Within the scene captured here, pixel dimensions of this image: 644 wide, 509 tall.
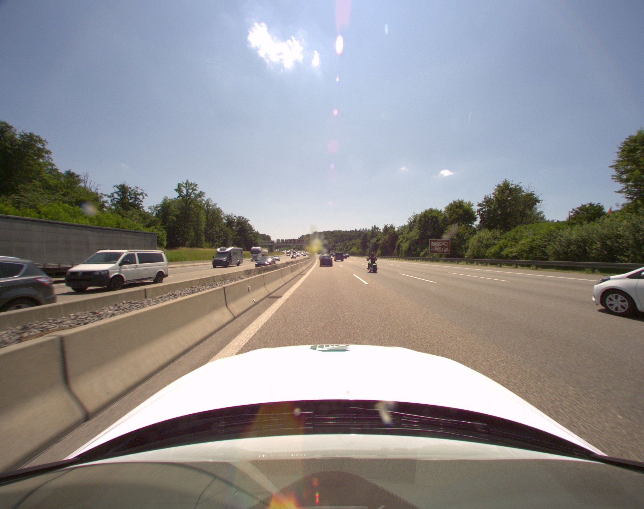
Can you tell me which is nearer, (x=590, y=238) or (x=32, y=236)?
(x=32, y=236)

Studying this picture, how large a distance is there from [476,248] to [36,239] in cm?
4484

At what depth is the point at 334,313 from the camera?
621 centimetres

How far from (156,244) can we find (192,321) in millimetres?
25148

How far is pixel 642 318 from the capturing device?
516 cm

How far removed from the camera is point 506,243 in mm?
30732

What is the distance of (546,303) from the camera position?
269 inches

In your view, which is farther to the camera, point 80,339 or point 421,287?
point 421,287

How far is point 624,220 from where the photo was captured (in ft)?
59.3

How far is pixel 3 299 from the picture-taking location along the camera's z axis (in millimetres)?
4914

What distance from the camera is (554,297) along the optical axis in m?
7.52

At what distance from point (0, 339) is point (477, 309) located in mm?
8653

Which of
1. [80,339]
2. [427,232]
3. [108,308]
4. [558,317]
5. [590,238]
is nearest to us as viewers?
[80,339]

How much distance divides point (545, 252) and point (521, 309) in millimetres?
24859

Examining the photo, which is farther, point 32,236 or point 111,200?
point 111,200

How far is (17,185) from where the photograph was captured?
4686 centimetres

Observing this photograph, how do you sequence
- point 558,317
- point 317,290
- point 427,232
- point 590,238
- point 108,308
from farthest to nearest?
point 427,232, point 590,238, point 317,290, point 558,317, point 108,308

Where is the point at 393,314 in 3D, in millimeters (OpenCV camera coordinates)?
(1655, 1491, 5963)

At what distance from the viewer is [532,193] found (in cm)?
3607

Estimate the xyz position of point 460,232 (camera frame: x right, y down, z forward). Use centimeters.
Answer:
(2338, -352, 4215)

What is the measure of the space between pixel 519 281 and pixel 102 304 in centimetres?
1544

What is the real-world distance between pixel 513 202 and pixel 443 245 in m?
11.2

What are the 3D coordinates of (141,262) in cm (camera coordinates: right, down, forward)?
(-1020, 49, 1331)
